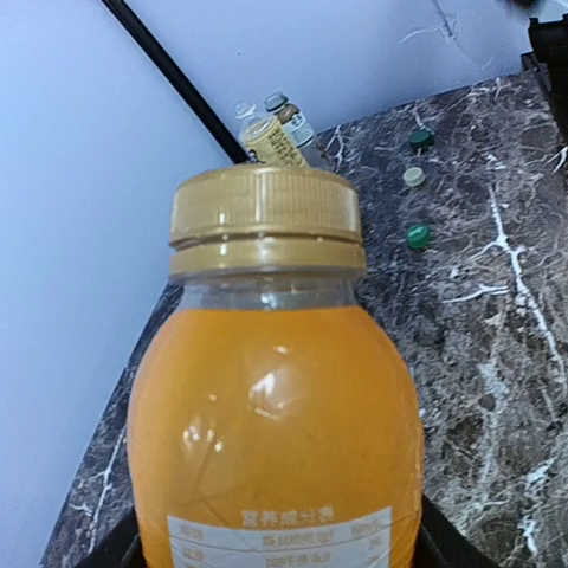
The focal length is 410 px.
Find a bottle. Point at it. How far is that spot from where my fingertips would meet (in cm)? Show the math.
Where the fingertips would meet: at (282, 500), depth ~ 9.2 cm
Bottle: at (276, 450), depth ~ 5.5 cm
Ahead = object depth - fingertip depth = 5.5 - 9.2 = -3.7 cm
Right of the fingertips ~ -0.2 cm
Down from the fingertips ~ -3.0 cm
Distance = sqrt(ahead**2 + right**2 + down**2) = sqrt((-3.7)**2 + (-0.2)**2 + (-3.0)**2) = 4.8 cm
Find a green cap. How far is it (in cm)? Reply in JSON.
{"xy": [418, 237], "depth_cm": 46.2}
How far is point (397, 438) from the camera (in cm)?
6.4
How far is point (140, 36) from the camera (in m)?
0.797
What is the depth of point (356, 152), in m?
0.691
